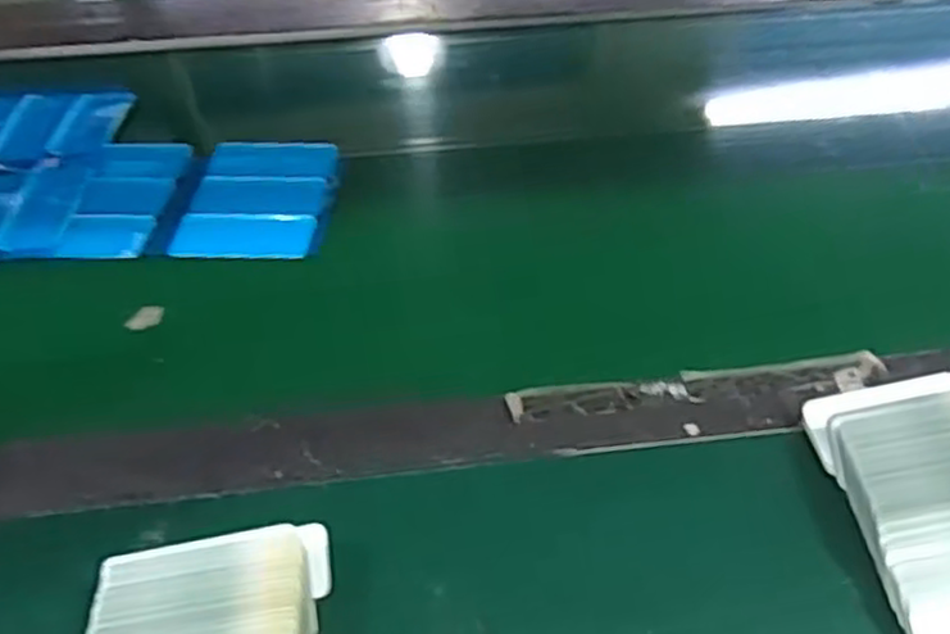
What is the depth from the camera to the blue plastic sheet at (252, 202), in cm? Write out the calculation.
Opposite edges: (166, 253), (336, 147)
True size across the view ≈ 13.0 cm
Size in pixels = √((336 − 166)² + (253 − 147)²) = 200 px
Focal length ≈ 850 px
Distance = focal length × true size / size in pixels = 850 × 13.0 / 200 = 55.2 cm
